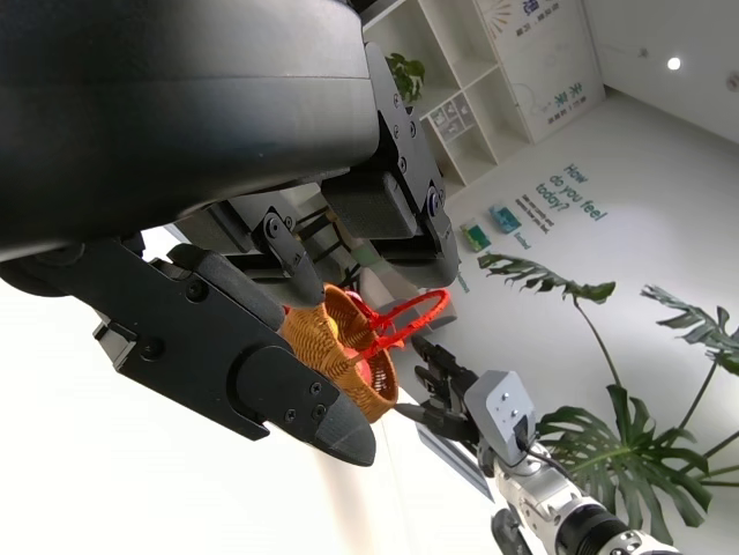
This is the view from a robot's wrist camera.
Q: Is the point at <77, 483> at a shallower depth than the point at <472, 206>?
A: yes
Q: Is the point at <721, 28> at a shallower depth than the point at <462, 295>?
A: yes
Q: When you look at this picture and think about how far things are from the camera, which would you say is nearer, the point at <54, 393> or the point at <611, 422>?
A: The point at <54, 393> sits closer.
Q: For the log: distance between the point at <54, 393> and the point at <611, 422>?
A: That's roughly 2.71 m.
